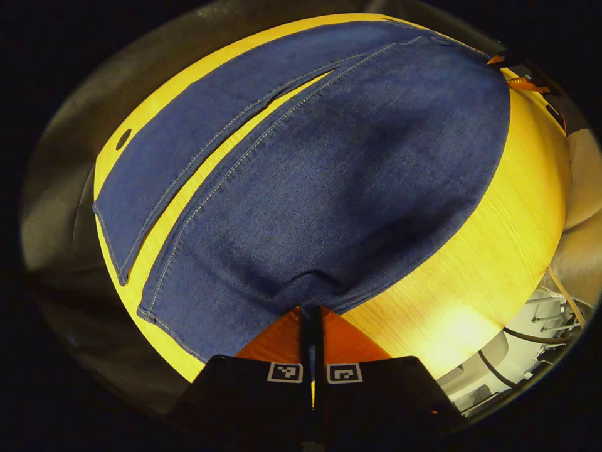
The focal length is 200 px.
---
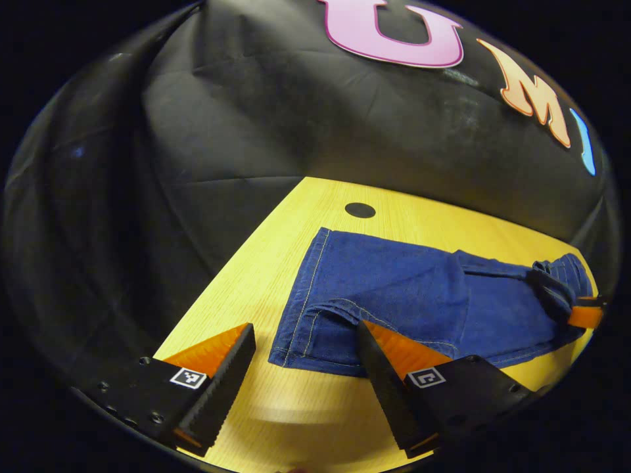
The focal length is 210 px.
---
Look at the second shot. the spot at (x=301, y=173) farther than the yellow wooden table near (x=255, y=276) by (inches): 9.6
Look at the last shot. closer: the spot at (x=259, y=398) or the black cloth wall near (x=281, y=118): spot at (x=259, y=398)
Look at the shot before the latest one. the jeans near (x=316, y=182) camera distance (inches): 5.3
